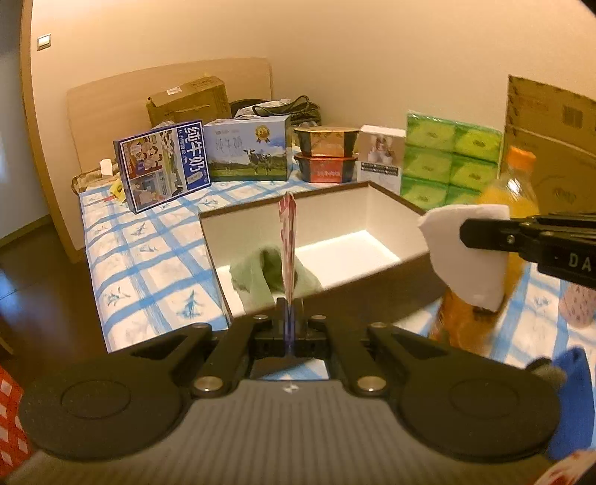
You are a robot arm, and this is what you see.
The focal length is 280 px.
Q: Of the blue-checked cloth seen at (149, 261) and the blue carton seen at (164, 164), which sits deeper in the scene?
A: the blue carton
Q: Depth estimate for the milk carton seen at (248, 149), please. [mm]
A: 861 millimeters
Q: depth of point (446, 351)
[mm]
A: 67 millimeters
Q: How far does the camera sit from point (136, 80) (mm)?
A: 1163 millimeters
